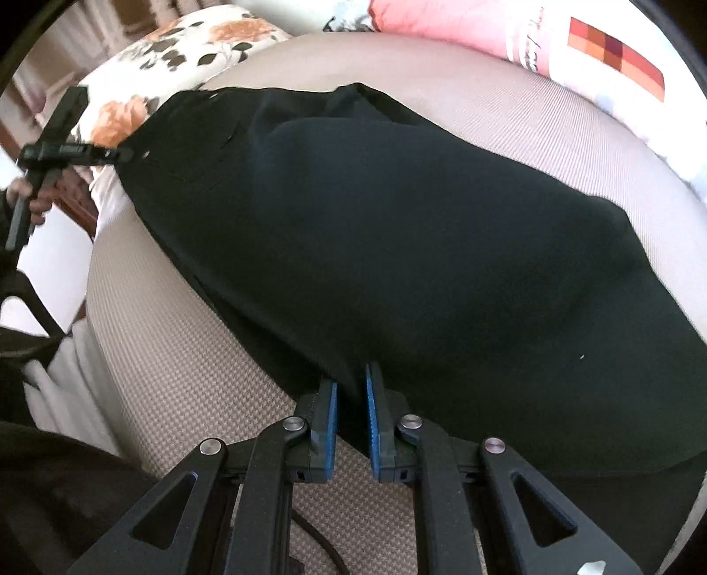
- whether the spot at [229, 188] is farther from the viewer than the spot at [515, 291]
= Yes
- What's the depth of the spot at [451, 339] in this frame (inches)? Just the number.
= 4.7
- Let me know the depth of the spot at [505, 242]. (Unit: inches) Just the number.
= 5.1
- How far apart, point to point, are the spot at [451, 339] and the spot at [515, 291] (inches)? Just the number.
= 1.7
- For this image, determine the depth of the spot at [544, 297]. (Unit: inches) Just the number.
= 4.6
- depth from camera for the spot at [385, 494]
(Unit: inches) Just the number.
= 4.1
